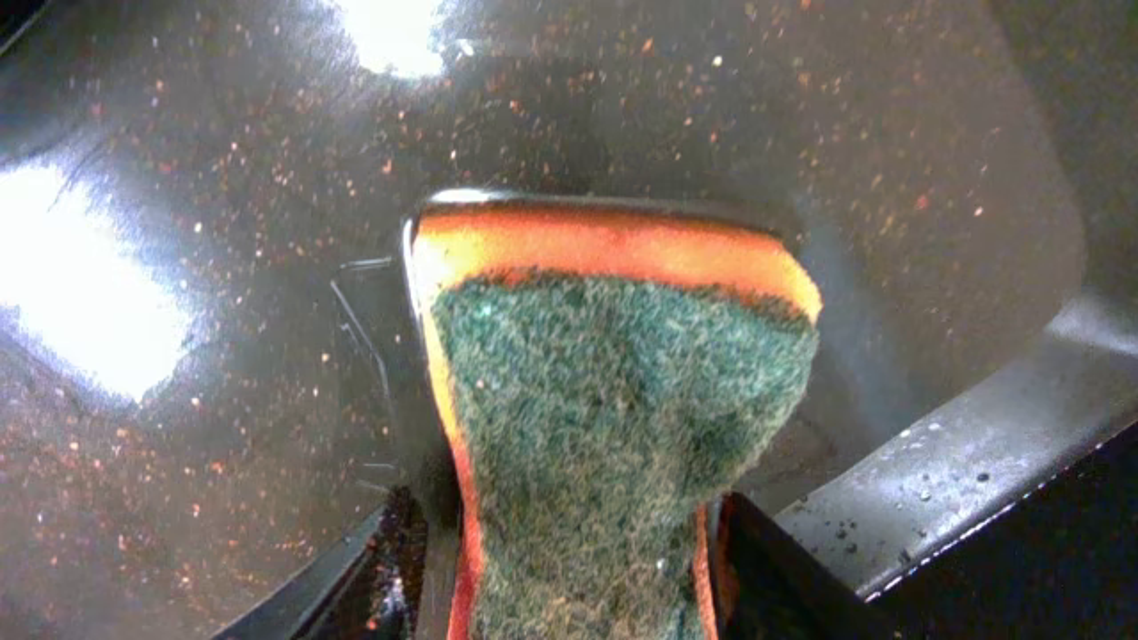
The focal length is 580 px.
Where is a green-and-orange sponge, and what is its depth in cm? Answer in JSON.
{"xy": [614, 409], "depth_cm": 8.2}
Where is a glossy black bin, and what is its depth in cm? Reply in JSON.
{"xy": [214, 212], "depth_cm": 8.5}
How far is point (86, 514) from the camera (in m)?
0.10
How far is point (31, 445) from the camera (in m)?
0.09
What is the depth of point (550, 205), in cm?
8.8
